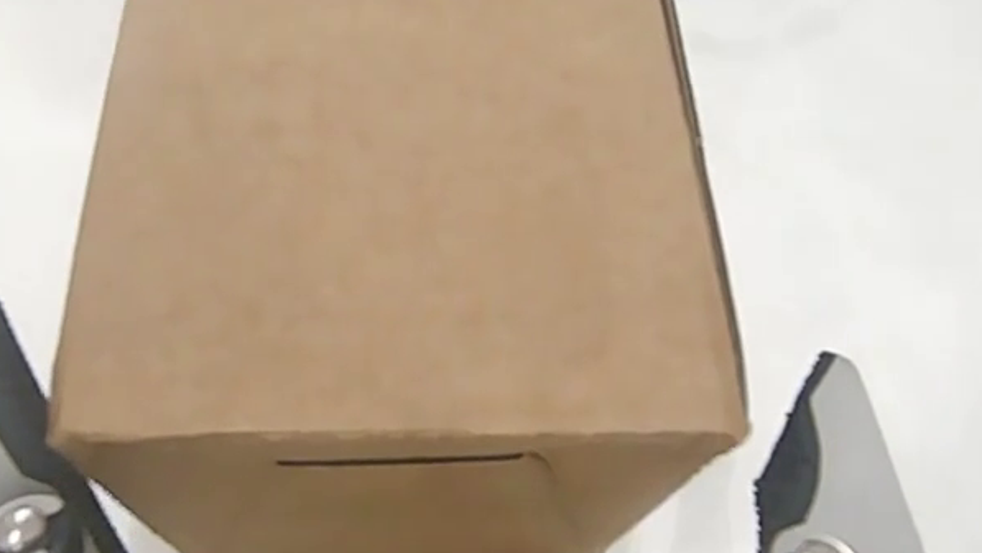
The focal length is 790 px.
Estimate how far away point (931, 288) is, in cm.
19.0
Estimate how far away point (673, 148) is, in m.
0.106
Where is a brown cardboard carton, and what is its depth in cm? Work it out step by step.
Pixel: (402, 282)
Opposite edges: (77, 244), (717, 225)
Apparent size = sqrt((717 - 77)^2 + (244 - 225)^2) = 640 px
Actual size: about 8.1 cm
Depth = focal length * actual size / apparent size = 790 * 8.1 / 640 = 10.0 cm
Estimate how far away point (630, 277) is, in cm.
9.6
